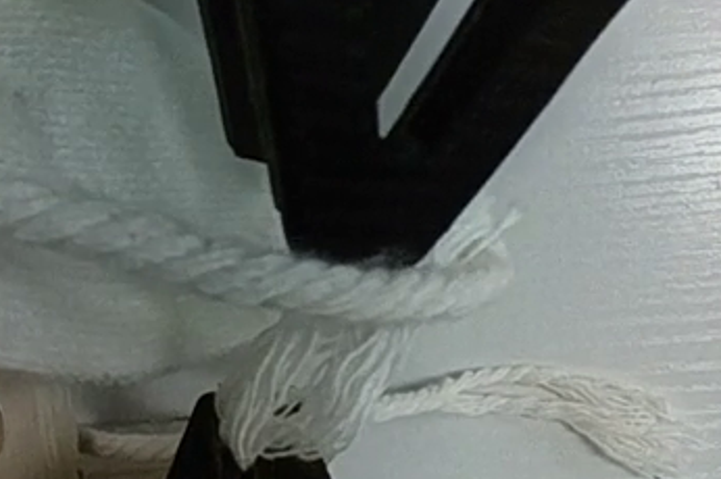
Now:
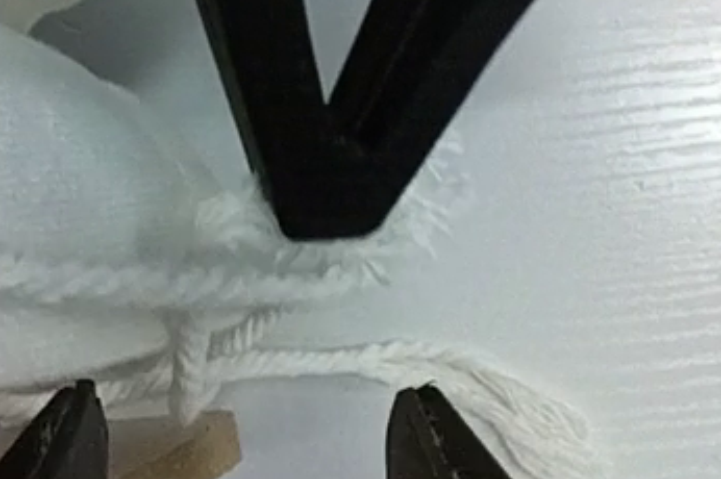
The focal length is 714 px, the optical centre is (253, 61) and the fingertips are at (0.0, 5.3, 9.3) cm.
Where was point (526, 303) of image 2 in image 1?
[604, 302]
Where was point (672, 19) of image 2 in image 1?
out of view
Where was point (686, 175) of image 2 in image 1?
out of view
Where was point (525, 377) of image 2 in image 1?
[605, 375]
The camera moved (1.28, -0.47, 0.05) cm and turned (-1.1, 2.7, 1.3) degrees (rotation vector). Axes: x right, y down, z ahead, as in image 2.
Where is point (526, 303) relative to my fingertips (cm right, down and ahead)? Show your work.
Match in image 1: (604, 302)
Lens distortion: too large to triangulate
Depth by eye ≈ 14.6 cm
Right of the camera ≈ 6.1 cm
Down from the camera ≈ 5.4 cm
Offset = (right, down, depth) − fingertips = (6.1, 5.4, 14.6) − (0.0, 5.3, 9.3) = (6.1, 0.1, 5.3) cm
Between the fingers? no
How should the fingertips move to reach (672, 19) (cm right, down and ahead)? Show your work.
Match in image 1: out of view, so can't triangulate
Depth by eye ≈ 14.7 cm
Right of the camera ≈ 9.8 cm
Down from the camera ≈ -1.0 cm
Offset = (right, down, depth) − fingertips = (9.8, -1.0, 14.7) − (0.0, 5.3, 9.3) = (9.8, -6.3, 5.4) cm
Between the fingers? no
